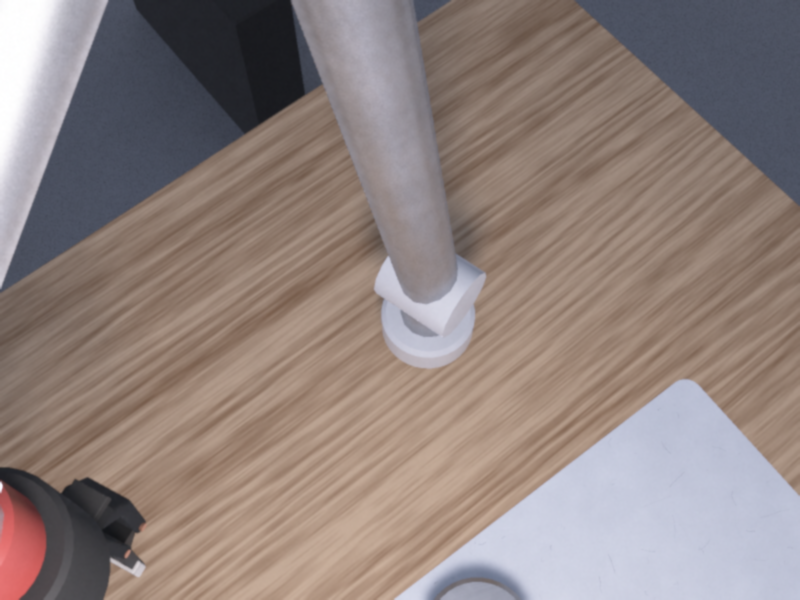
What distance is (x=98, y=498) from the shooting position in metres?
0.460

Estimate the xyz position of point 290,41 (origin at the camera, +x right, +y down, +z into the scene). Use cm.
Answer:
(-19.6, -46.3, 175.9)

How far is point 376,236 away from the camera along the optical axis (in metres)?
0.906

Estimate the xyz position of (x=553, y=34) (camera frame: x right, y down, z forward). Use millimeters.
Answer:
(156, -269, 997)

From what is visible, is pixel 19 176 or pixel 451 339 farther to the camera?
pixel 451 339

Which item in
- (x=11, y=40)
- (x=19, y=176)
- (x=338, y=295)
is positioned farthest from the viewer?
(x=338, y=295)

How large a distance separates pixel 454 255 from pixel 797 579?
383 mm

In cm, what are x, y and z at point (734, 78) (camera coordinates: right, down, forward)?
(71.3, -47.2, 209.6)

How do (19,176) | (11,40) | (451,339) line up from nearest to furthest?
(11,40), (19,176), (451,339)

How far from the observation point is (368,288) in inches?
34.83

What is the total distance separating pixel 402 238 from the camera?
0.606m

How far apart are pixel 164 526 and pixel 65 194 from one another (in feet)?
4.397

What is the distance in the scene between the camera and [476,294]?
0.793 m

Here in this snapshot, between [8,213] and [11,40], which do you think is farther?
[8,213]

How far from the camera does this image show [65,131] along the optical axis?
2045 millimetres

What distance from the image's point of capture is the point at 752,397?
2.767 feet

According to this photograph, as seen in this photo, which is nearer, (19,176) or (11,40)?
(11,40)

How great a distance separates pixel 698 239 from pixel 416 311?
0.994ft

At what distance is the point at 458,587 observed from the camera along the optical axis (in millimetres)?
747

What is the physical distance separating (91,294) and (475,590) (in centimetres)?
42.6

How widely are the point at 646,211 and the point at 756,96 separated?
4.335ft

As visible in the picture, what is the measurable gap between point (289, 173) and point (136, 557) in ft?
1.575

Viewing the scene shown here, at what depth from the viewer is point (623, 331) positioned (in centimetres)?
86.8
